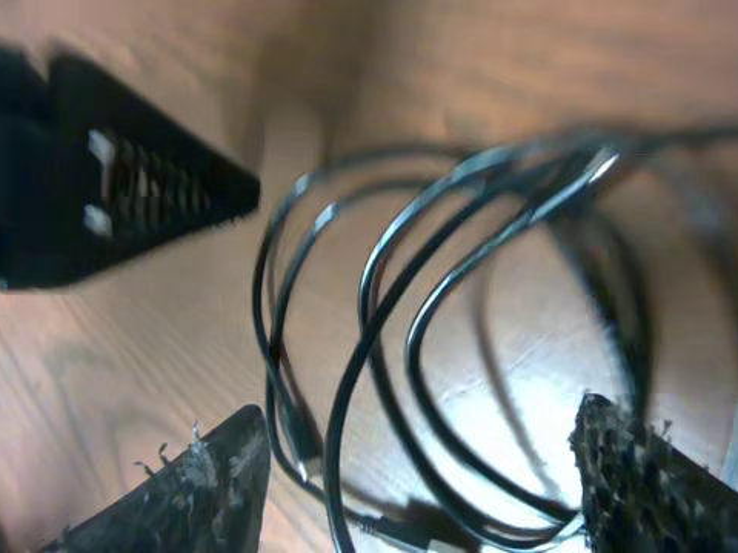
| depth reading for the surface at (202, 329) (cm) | 27.4 |
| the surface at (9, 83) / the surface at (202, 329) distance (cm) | 15.8 |
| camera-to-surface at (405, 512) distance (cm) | 18.7 |
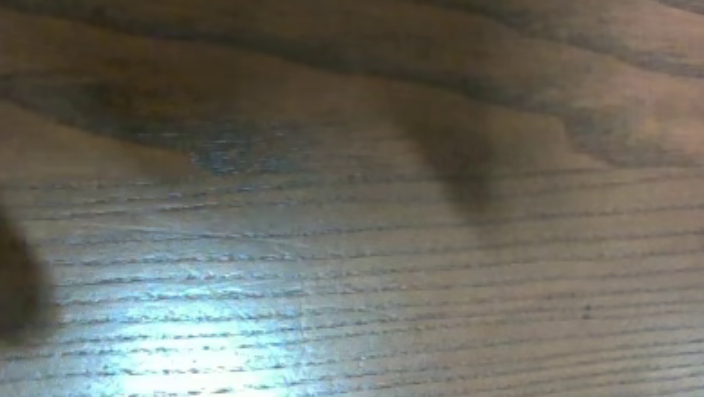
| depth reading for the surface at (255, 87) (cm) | 10.9 |
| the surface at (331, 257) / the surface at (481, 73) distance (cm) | 4.8 |
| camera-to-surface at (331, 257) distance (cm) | 12.2 |
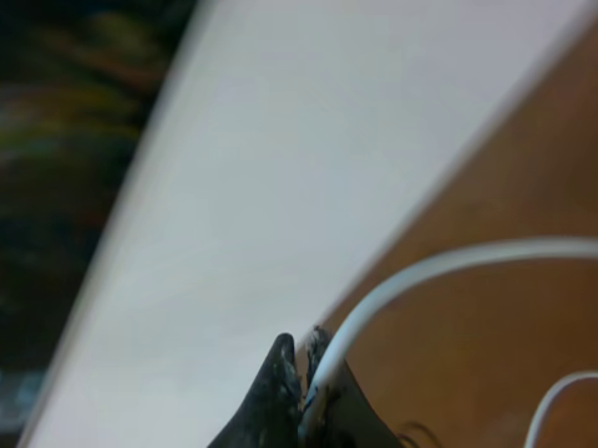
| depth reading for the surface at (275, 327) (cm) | 71.9 |
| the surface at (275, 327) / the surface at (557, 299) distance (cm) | 46.1 |
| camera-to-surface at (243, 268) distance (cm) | 63.6 |
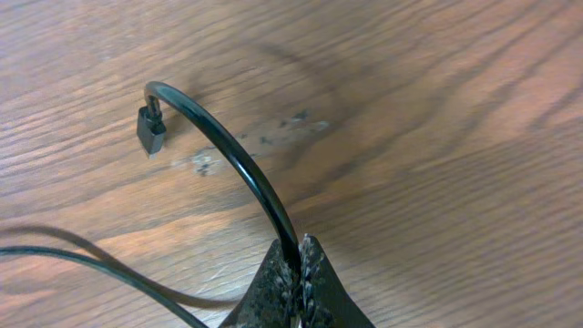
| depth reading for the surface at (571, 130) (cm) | 16.1 |
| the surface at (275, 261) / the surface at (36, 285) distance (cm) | 17.3 |
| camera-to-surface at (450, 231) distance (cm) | 15.6 |
